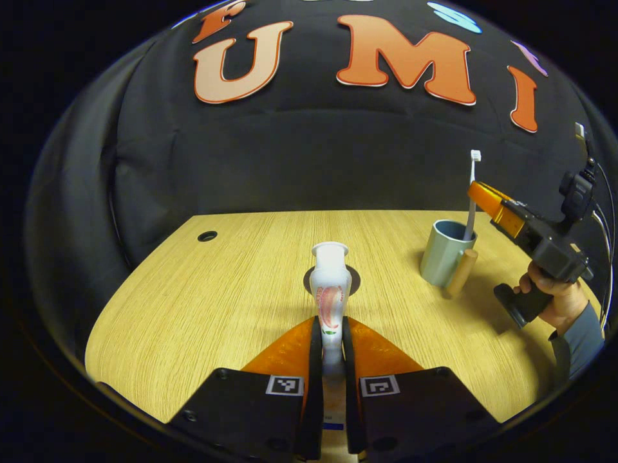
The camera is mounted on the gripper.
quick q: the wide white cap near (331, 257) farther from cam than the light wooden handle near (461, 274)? no
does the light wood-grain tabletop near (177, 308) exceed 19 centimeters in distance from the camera yes
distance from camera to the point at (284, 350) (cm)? That's 9.4 centimeters.
